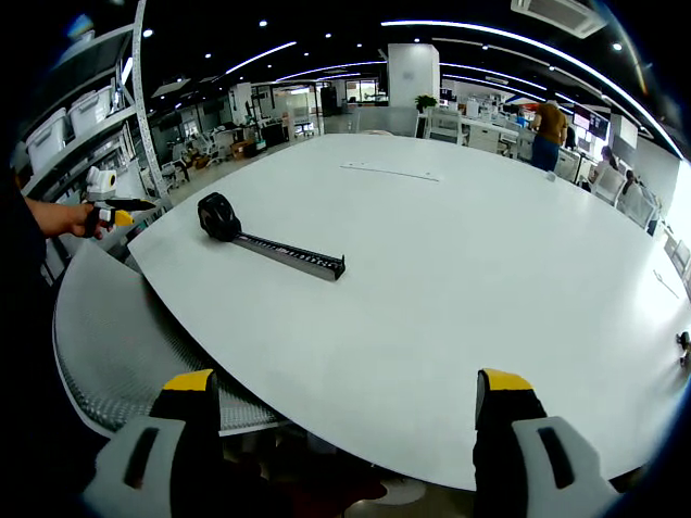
est. distance the spot at (493, 218) to the spot at (464, 395) (cm): 36
Euclidean distance the spot at (402, 351) to the spot at (488, 121) (cm): 551
the spot at (488, 121) z distance from camera (cm): 361
